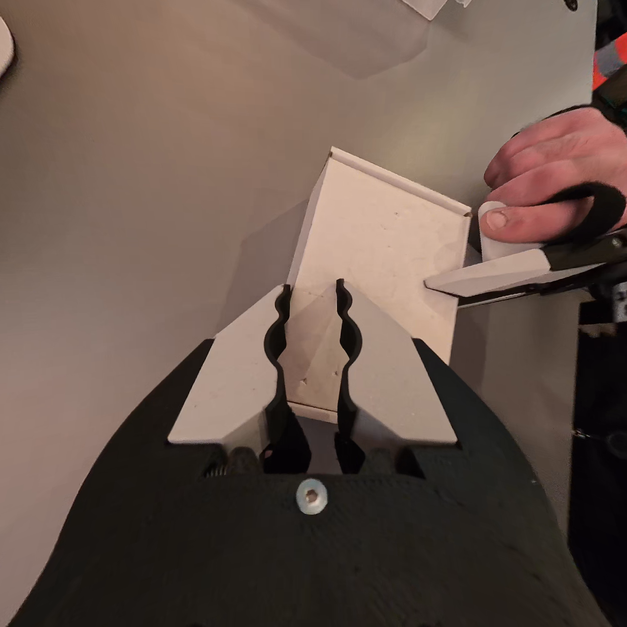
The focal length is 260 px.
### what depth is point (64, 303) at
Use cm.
15.2 cm

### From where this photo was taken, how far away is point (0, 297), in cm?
14.3 cm

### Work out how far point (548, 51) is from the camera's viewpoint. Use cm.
34.9 cm

